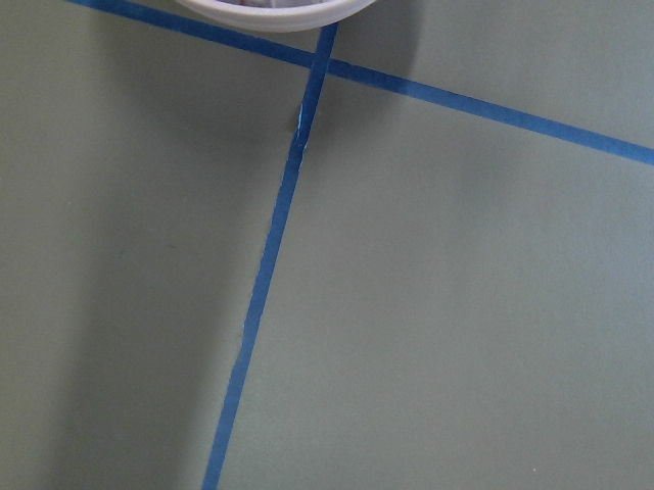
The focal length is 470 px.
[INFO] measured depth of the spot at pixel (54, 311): 30.7 cm
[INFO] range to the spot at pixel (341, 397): 31.8 cm
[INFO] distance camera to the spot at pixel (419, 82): 30.4 cm
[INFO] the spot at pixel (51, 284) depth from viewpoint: 30.5 cm
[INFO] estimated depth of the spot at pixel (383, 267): 31.2 cm
